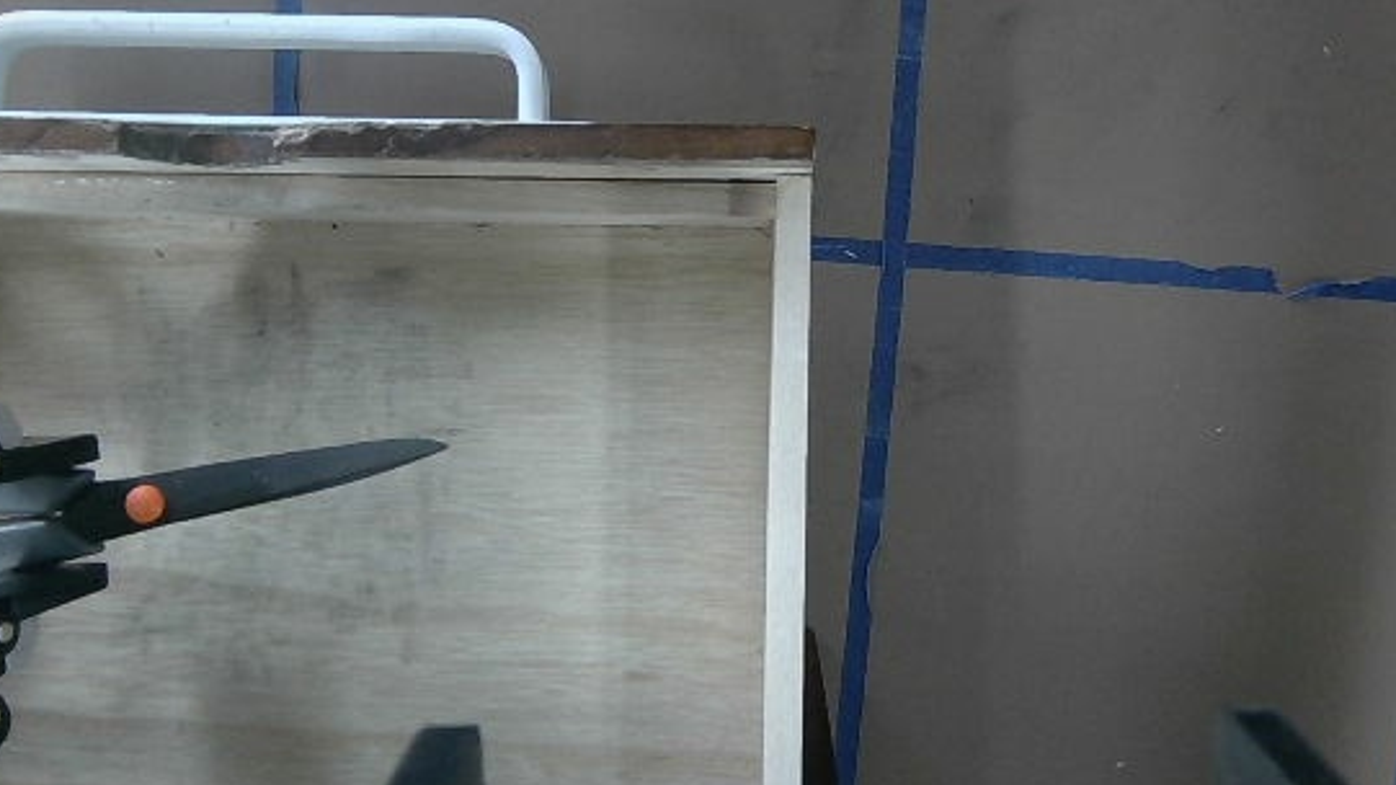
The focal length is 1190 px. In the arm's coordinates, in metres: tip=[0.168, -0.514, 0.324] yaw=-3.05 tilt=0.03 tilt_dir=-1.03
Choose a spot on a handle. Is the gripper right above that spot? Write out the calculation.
Handle: at (3, 37)
Where the gripper would land: (805, 474)
Offset right in the image ≈ -0.225 m
Offset up in the image ≈ 0.125 m
Image right, in the arm's axes = (cos(yaw), sin(yaw)) = (cos(-3.05), sin(-3.05)) = (-0.996, -0.091)
Image up, in the arm's axes = (-sin(yaw), cos(yaw)) = (0.091, -0.996)
Move = offset right · image right + offset up · image up = -0.225 · (-0.996, -0.091) + 0.125 · (0.091, -0.996) = (0.235, -0.104) m
Target = tip + move = (0.168, -0.514) + (0.235, -0.104) = (0.403, -0.618) m
Distance to move = √(0.235² + (-0.104)²) = 0.257 m
Lined up (within 0.02 m)? 0.257 ≥ 0.02, so no
